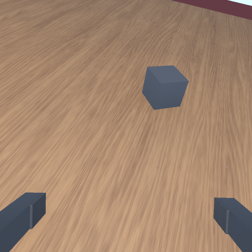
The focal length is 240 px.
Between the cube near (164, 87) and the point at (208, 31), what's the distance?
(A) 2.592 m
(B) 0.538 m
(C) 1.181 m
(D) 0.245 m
D
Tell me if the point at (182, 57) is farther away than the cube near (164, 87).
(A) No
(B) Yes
B
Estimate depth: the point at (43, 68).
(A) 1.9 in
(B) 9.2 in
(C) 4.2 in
B
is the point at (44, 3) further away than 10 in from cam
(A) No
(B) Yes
B
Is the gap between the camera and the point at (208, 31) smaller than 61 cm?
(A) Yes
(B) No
A
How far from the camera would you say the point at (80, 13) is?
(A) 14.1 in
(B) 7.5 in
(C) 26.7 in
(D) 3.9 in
A
